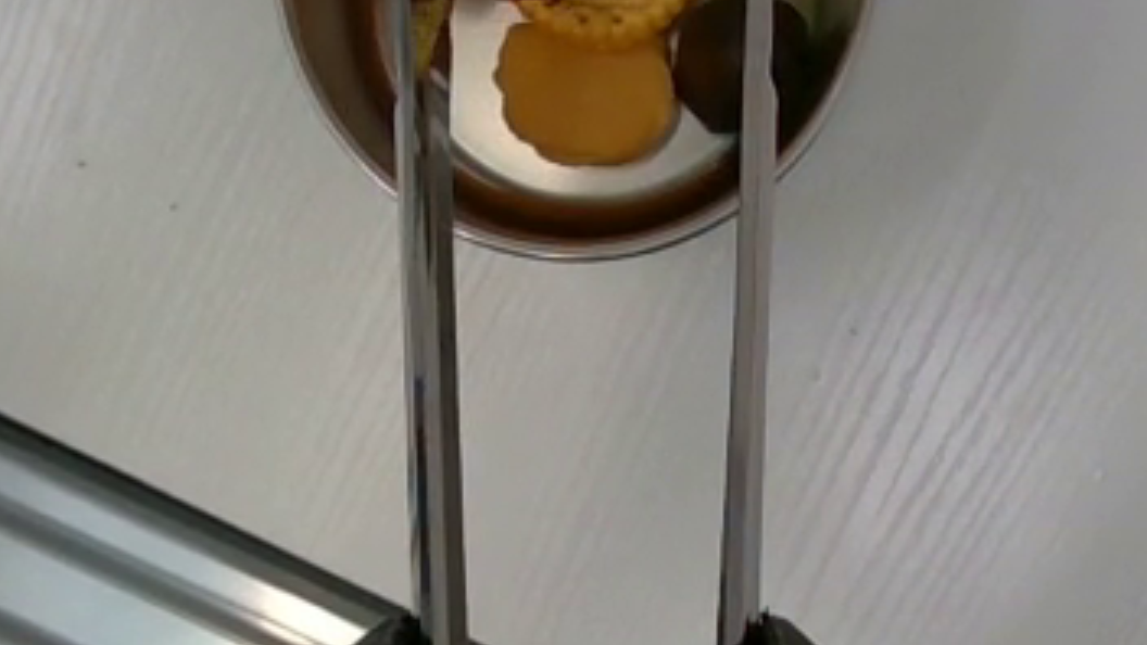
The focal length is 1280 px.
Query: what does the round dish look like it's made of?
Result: Shiny metal, probably steel.
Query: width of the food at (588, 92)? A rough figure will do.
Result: about 3 cm
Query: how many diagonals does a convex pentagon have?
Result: A convex pentagon has five diagonals.
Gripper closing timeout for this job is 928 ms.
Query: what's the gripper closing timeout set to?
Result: 928 ms
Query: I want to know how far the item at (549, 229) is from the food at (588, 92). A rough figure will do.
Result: about 3 cm
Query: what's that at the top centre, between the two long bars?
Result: It's part of a round dish with cracker-like pieces in it.
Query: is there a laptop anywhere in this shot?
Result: No, no laptop.
